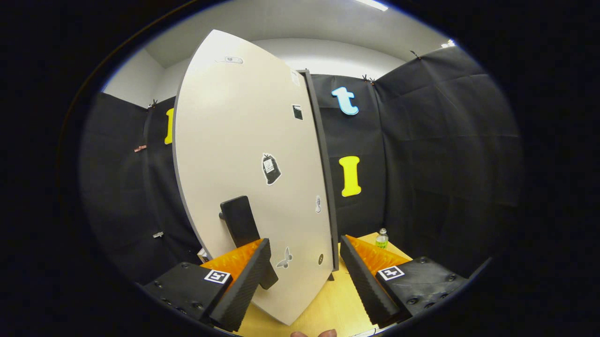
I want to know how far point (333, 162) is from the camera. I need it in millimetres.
964 mm
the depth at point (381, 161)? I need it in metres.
1.046 m
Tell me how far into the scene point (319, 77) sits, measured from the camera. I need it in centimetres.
89.9 cm
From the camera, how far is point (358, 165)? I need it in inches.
39.7 in
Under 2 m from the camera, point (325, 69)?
Yes
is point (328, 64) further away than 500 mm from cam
Yes
